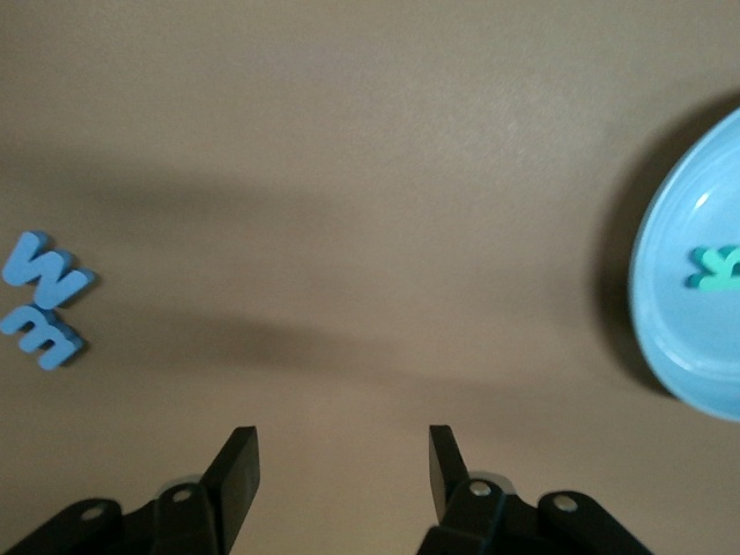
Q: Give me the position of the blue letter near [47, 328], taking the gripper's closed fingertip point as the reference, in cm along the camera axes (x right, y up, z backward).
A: [-16.9, 3.2, -8.2]
